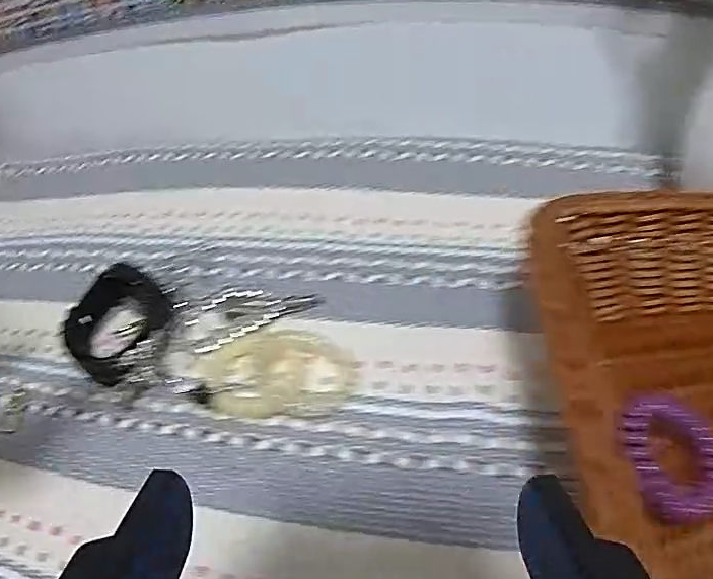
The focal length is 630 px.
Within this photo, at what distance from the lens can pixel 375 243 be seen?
1.279 ft

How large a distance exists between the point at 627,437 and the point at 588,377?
0.029 m

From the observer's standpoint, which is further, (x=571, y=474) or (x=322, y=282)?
(x=322, y=282)

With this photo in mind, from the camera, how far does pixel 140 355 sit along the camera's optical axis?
12.31 inches

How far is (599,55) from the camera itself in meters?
0.392

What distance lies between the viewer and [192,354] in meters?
0.333

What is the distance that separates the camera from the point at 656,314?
297 millimetres

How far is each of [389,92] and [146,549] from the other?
412mm

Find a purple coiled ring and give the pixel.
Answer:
[672, 456]

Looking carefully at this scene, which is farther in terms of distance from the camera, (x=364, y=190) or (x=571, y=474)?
(x=364, y=190)

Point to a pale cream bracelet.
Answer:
(275,375)

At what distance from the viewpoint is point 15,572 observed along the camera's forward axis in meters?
0.231

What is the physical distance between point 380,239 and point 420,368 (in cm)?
11.3

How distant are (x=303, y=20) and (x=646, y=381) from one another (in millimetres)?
336

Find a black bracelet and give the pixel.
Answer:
[115,324]

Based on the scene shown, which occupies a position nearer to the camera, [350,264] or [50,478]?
[50,478]

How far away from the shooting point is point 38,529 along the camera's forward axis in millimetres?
250

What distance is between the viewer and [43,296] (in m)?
0.394

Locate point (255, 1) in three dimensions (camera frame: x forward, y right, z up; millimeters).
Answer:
(422, -74, 213)

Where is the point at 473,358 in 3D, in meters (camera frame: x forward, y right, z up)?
(0.307, 0.058, -0.034)
